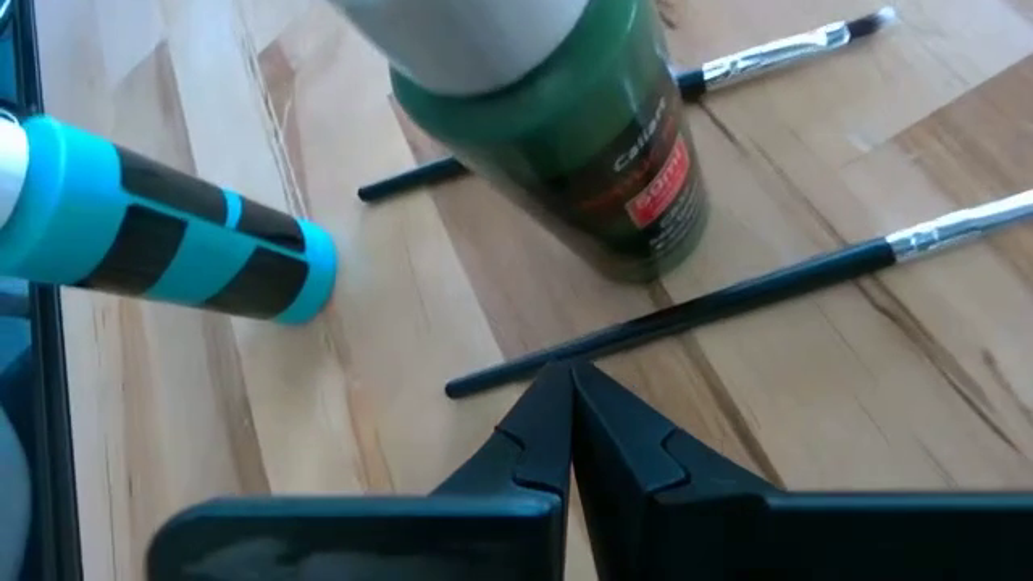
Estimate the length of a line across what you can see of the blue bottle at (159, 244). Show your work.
True span: about 3.1 cm
Endpoints: (151, 299), (172, 170)
Span in pixels = sqrt((172 - 151)^2 + (299 - 170)^2) = 131 px
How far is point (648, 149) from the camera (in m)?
0.07
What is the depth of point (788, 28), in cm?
12.2
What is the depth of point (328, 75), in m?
0.19
